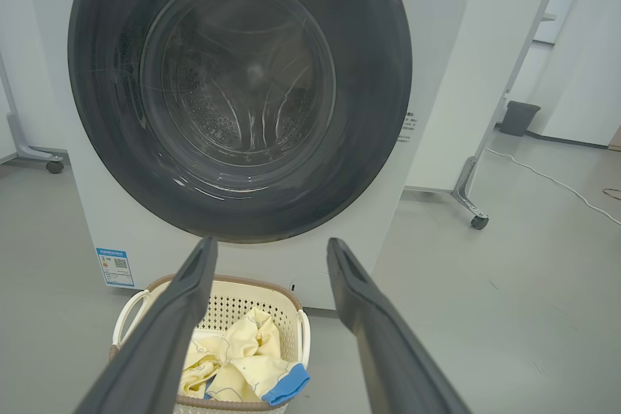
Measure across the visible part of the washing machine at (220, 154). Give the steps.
Physical size ≈ 57.8 cm
Edges: (69, 154), (413, 154)
Size in the image = 413 - 69 = 344 px
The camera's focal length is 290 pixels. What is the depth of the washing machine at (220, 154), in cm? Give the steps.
Depth = focal length * physical size / size in the image = 290 * 57.8 / 344 = 48.7 cm
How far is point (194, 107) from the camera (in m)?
0.484
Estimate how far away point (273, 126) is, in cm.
49.4
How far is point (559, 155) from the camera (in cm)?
220.9
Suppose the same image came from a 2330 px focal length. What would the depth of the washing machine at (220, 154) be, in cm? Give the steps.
Depth = focal length * physical size / size in the image = 2330 * 57.8 / 344 = 391.5 cm
